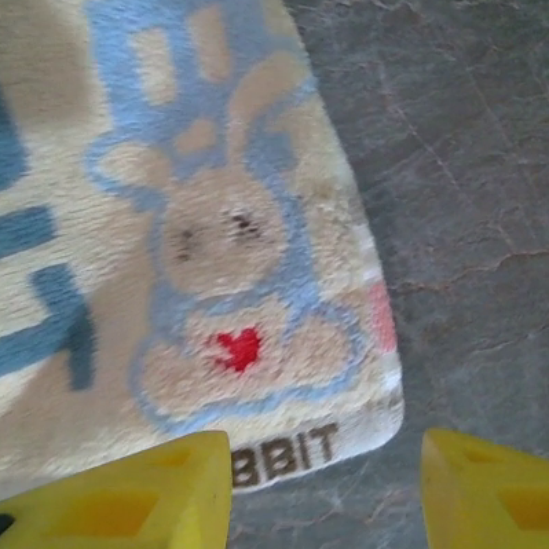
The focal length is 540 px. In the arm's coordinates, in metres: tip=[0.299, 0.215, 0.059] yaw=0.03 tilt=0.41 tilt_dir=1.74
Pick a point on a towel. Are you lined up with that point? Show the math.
Towel: at (127, 253)
Going straight down, the gripper lands at: (330, 419)
Gap right in the picture ~ -0.043 m
Gap up in the picture ~ 0.034 m
Picture right, in the arm's axes = (cos(yaw), sin(yaw)) = (cos(0.03), sin(0.03)) = (1.000, 0.030)
Picture up, in the arm's axes = (-sin(yaw), cos(yaw)) = (-0.030, 1.000)
Move = gap right * picture right + gap up * picture up = -0.043 * (1.000, 0.030) + 0.034 * (-0.030, 1.000) = (-0.044, 0.033) m
New position = tip + move = (0.299, 0.215) + (-0.044, 0.033) = (0.255, 0.248) m
Length of the move = sqrt((-0.044)**2 + 0.033**2) = 0.055 m
Lined up (within 0.02 m)? 0.055 >= 0.02, so no
